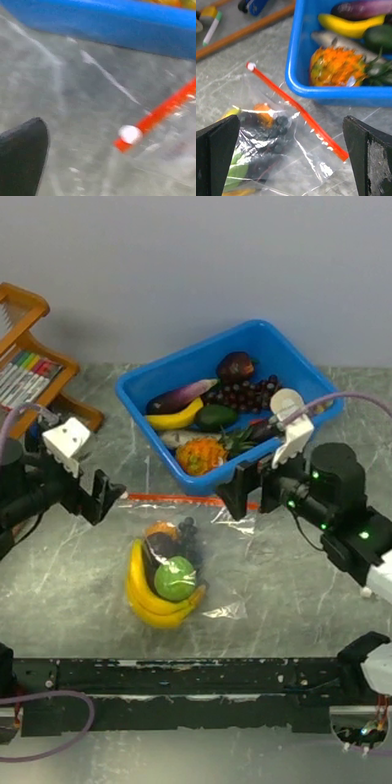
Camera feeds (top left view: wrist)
What depth would a depth sensor at the camera report for pixel (23,184)? Reply in plain English. Pixel (23,184) appears at a camera distance of 0.129 m.
distance camera pixel (159,79)
Reply in plain English. Pixel (159,79) appears at a camera distance of 0.409 m.
Next, the distance between pixel (106,104) and pixel (159,79). Reply in plain English. A string stretched from pixel (106,104) to pixel (159,79) would measure 0.069 m.
